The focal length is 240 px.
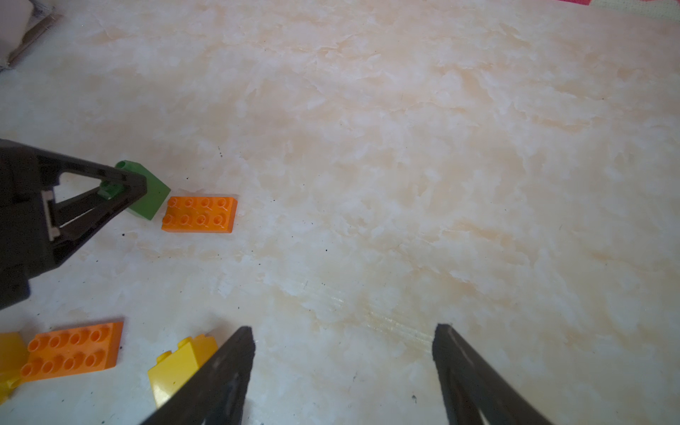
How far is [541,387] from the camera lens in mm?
179

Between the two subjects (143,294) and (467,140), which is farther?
(467,140)

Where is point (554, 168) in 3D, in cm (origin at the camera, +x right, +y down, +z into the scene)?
(21.7, -3.4, 24.3)

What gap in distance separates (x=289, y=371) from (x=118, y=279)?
17.6cm

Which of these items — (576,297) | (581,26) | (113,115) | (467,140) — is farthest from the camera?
(581,26)

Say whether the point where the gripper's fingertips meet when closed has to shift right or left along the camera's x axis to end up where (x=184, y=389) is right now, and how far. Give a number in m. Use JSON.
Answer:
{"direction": "left", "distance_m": 0.044}

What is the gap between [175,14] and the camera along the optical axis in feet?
1.154

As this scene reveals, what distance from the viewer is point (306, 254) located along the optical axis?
221mm

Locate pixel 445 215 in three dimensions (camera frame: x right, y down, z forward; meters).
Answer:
(0.100, 0.009, 0.230)

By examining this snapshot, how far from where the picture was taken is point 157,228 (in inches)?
9.23

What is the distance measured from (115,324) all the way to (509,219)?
35.8 cm

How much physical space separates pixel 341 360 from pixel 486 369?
0.470ft

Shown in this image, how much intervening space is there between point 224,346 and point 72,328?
23.4 centimetres

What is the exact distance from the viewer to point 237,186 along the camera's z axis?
24.8cm

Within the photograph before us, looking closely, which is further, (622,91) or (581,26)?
(581,26)

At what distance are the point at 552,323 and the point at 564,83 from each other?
259 millimetres

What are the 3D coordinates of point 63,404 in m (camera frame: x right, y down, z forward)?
(-0.215, 0.144, 0.185)

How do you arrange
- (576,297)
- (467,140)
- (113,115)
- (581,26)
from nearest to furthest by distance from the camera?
(576,297)
(467,140)
(113,115)
(581,26)

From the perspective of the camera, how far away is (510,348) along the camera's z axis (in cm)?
18.9

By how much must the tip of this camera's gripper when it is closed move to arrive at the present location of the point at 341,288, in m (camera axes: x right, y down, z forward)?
(0.000, 0.018, 0.114)

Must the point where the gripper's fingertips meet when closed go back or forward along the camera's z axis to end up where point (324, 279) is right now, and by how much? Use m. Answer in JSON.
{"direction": "forward", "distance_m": 0.117}

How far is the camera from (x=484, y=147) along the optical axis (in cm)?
25.5

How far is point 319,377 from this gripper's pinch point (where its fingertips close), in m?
0.120

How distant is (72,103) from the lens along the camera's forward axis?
0.296 metres

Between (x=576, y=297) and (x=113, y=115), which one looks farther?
(x=113, y=115)

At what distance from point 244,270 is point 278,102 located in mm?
185

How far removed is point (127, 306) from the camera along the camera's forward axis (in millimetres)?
209
